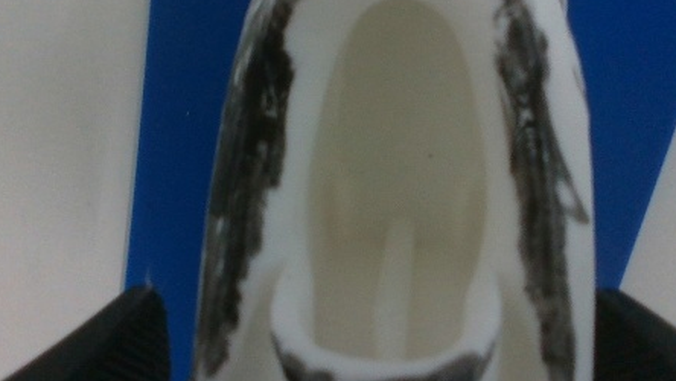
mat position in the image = (195,35)
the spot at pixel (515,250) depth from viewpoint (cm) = 9.2
